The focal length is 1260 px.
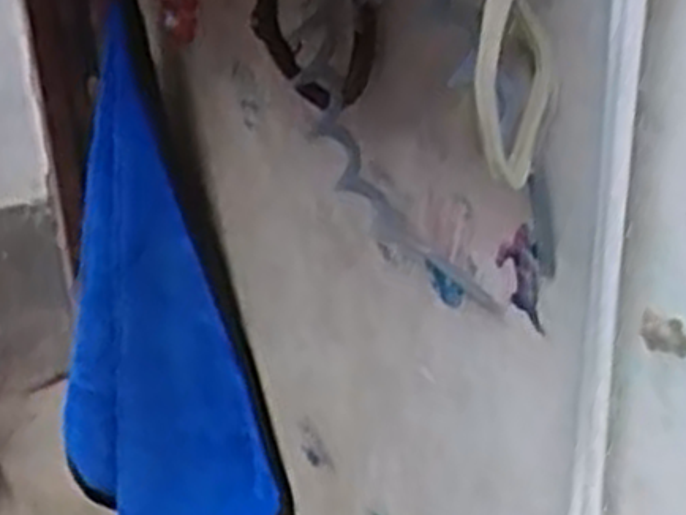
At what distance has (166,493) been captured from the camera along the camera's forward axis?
787 millimetres

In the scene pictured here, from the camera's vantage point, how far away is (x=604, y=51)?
368 mm

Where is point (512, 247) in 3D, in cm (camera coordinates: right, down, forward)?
(6.2, -0.4, 46.2)

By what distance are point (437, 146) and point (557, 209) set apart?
70 millimetres

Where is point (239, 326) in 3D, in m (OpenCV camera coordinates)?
(-0.060, 0.040, 0.739)

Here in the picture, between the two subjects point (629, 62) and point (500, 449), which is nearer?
point (629, 62)

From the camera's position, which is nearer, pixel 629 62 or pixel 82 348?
pixel 629 62

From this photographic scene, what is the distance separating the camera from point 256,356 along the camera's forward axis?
736 millimetres

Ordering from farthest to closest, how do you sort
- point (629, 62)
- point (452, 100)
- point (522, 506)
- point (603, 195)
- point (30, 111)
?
point (30, 111), point (522, 506), point (452, 100), point (603, 195), point (629, 62)

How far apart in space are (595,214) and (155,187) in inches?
14.23

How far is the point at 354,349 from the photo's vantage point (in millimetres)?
606

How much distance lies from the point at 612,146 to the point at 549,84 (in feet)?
0.129

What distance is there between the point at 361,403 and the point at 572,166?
243 millimetres

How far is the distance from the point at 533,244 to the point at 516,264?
1.8 centimetres

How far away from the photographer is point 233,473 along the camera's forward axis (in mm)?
772

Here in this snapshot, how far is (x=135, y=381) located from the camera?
0.770 metres

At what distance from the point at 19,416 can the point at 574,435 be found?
1.613 metres

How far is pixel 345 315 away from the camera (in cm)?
60.5

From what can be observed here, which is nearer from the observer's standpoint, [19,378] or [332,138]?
[332,138]

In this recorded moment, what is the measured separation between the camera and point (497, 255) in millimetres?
473

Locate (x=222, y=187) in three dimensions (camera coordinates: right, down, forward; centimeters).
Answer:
(-6.6, -3.9, 69.8)

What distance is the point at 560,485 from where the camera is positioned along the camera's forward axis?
0.477m

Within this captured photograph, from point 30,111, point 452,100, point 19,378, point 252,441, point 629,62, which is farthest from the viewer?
point 19,378
